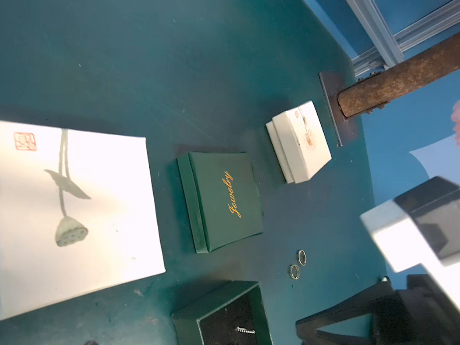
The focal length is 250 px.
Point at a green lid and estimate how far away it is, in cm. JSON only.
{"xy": [224, 197], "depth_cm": 22.8}
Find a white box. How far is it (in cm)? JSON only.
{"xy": [66, 213], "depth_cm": 13.0}
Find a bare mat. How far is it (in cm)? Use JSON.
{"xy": [119, 60], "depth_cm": 20.3}
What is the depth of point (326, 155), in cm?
35.3
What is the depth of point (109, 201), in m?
0.146
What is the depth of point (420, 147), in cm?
55.8
